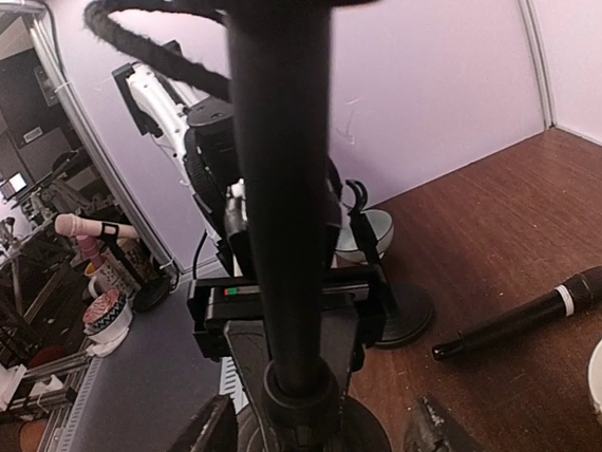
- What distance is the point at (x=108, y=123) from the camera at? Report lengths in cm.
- 67.7 cm
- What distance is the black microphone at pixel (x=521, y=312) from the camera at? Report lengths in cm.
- 34.5 cm
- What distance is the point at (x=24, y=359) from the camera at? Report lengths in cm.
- 241.2 cm
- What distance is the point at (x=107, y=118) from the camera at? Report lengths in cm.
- 67.3 cm
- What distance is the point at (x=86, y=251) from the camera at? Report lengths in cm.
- 75.7 cm
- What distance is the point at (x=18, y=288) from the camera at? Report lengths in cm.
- 276.4 cm
